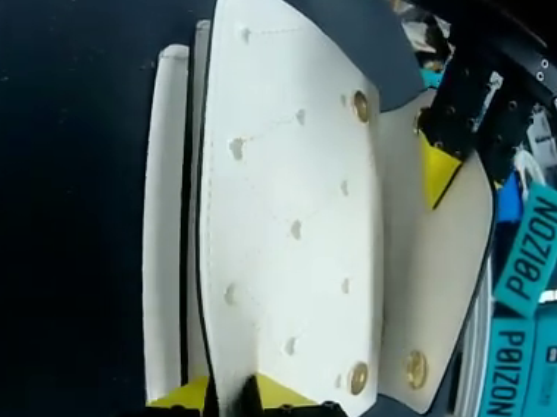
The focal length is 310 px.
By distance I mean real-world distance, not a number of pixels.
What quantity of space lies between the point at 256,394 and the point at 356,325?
0.290 ft

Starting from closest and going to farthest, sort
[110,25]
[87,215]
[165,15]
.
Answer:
[87,215] → [110,25] → [165,15]

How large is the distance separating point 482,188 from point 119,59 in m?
0.182

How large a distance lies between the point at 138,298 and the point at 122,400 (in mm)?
46

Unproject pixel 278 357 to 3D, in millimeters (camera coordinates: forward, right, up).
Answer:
(115, 1, -59)

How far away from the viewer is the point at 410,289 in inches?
6.26

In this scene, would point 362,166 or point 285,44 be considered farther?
point 362,166

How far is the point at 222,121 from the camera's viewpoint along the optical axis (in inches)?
4.05

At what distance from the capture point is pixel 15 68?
0.305 ft

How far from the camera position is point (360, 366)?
0.520 ft

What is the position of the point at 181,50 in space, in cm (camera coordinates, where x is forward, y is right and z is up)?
(15.5, -5.1, 9.2)

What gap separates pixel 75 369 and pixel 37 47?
15.0 centimetres

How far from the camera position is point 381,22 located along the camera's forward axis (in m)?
0.414

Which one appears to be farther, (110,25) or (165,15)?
(165,15)

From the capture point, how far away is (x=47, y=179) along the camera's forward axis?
0.327 ft

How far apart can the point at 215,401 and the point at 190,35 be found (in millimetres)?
188

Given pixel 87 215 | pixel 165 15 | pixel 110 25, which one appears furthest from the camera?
pixel 165 15

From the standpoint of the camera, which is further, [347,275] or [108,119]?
[347,275]

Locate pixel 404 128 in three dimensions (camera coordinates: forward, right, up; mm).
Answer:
(182, 81, 53)

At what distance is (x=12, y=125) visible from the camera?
0.299 ft

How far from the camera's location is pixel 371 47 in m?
0.343

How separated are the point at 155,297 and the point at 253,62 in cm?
10.7

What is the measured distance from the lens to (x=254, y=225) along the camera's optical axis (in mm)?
111
